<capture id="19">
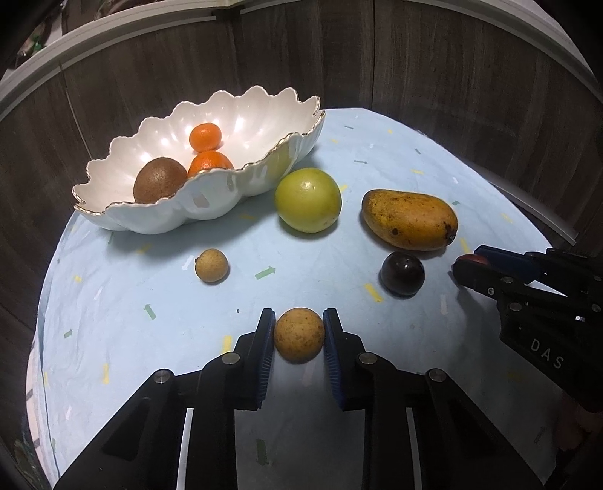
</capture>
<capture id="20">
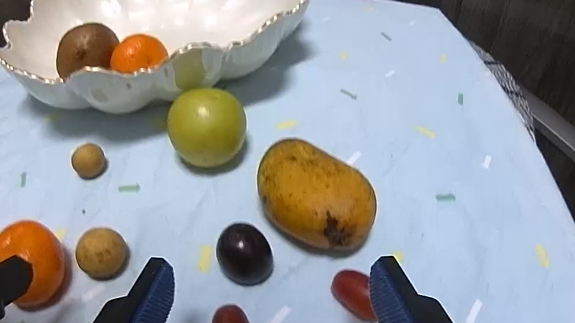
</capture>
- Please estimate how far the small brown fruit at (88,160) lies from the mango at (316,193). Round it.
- The distance is about 15 cm.
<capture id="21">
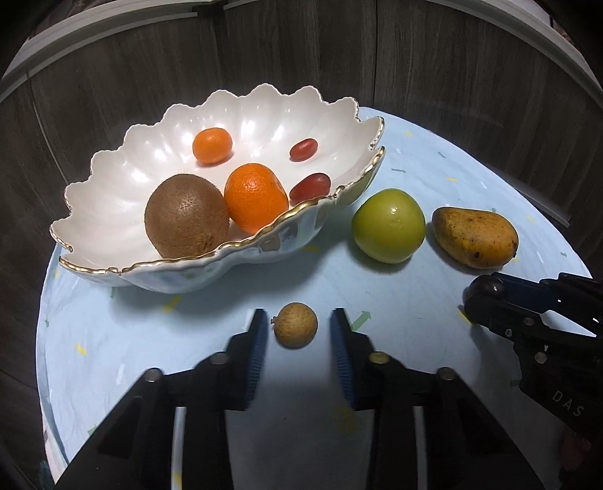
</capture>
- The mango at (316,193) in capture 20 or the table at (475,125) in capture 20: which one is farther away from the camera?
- I'd go with the table.
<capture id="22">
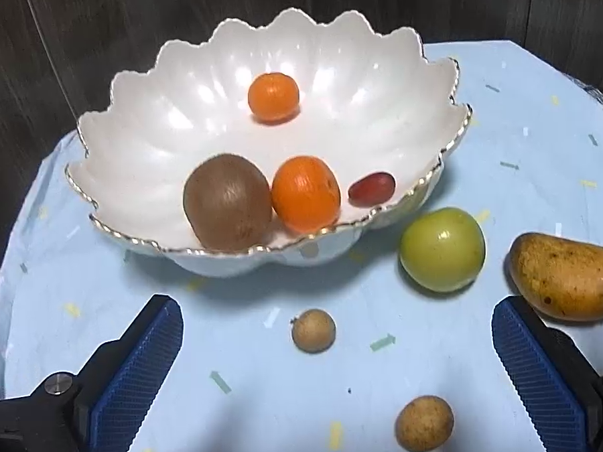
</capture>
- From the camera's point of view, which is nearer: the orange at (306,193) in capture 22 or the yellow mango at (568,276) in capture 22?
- The yellow mango is nearer the lens.
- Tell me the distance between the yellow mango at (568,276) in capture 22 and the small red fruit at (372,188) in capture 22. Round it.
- I get 13 cm.
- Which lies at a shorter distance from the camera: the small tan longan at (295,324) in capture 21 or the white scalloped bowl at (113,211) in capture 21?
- Closer: the small tan longan
